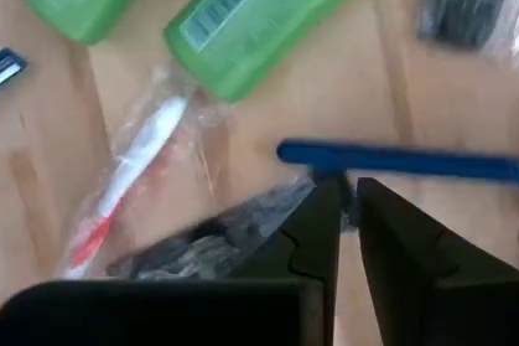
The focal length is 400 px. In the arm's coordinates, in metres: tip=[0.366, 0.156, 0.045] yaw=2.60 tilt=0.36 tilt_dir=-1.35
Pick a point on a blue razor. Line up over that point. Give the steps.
Blue razor: pixel (444, 163)
Spot straight below the gripper: (370, 164)
Error right in the picture ≈ 0.026 m
Error up in the picture ≈ 0.002 m
Picture right, in the arm's axes = (cos(yaw), sin(yaw)) = (cos(2.60), sin(2.60)) = (-0.857, 0.516)
Picture up, in the arm's axes = (-sin(yaw), cos(yaw)) = (-0.516, -0.857)
Move = error right × picture right + error up × picture up = 0.026 × (-0.857, 0.516) + 0.002 × (-0.516, -0.857) = (-0.023, 0.012) m
Goal = tip + move = (0.366, 0.156) + (-0.023, 0.012) = (0.343, 0.168) m
Distance to move = √((-0.023)² + 0.012²) = 0.026 m
Lined up already (within 0.02 m)? 0.026 ≥ 0.02, so no
